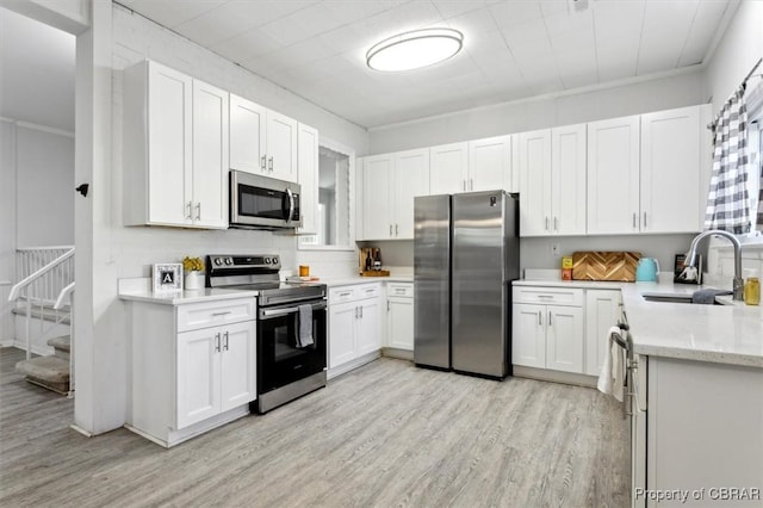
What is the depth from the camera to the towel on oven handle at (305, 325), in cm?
323.2
